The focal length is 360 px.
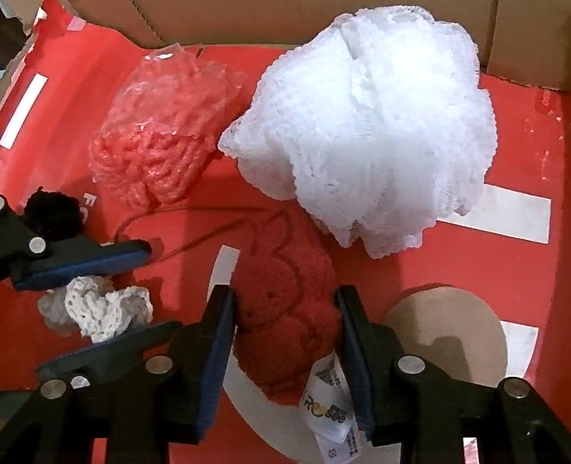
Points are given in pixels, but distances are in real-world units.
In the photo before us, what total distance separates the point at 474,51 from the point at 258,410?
157mm

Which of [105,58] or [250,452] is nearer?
[250,452]

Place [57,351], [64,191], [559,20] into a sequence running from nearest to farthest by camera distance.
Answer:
[559,20]
[57,351]
[64,191]

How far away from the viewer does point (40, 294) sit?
17.7cm

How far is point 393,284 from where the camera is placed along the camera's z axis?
13.3 cm

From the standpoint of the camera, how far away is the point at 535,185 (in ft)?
0.42

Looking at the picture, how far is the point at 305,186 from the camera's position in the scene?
0.10 m

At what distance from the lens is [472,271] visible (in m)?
0.13

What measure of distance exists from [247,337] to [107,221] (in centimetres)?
11.9

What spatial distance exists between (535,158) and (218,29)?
18.9 cm

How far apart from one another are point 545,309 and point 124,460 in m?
0.14

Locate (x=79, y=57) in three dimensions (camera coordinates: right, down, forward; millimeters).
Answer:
(-150, -123, 206)

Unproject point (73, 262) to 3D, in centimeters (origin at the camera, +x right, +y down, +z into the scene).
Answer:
(-8.1, 1.3, 12.1)

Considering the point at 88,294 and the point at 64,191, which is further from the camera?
the point at 64,191

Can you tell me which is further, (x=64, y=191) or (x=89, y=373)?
(x=64, y=191)

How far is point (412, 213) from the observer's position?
10.4 cm

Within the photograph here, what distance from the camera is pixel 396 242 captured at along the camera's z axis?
0.404ft

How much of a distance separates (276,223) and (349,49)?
62 mm

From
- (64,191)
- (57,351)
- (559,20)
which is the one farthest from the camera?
(64,191)

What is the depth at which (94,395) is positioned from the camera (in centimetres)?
7.1

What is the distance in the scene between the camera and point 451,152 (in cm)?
9.4

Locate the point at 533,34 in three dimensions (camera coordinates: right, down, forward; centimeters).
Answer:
(11.0, -8.4, 11.1)

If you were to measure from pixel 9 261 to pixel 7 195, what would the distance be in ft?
0.41
